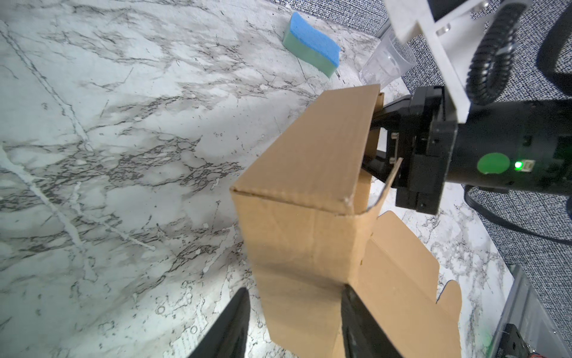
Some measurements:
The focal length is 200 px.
**The side wall at x=294, y=248 is less than 6.2 cm from camera, true? (Y/N)**
N

**Does the spot at pixel x=78, y=178 lie beyond 9 cm of the camera? (Y/N)**
Y

**whether the cup at x=386, y=59 is farther from the viewer than the spot at pixel x=291, y=228
(Y/N)**
Y

**what depth is the sponge at x=312, y=49 at
In cm, please. No need to be exact.**
36 cm

**I want to know how far the spot at pixel x=127, y=55 is from the camera. In cm, please. No need to be exact.**
22 cm

